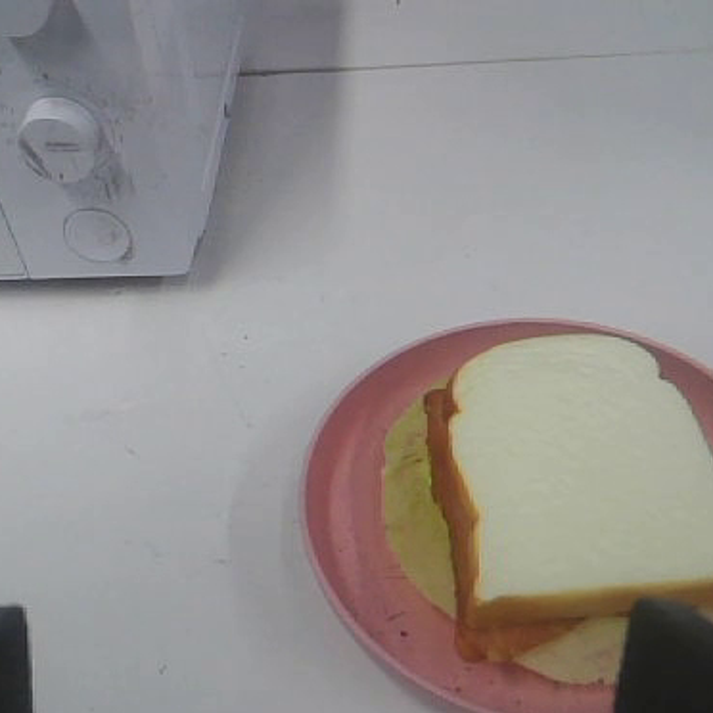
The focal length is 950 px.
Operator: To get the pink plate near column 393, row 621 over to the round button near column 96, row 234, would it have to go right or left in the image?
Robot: left
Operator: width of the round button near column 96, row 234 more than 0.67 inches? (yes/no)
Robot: yes
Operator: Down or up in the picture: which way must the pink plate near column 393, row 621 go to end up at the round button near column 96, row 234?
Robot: up
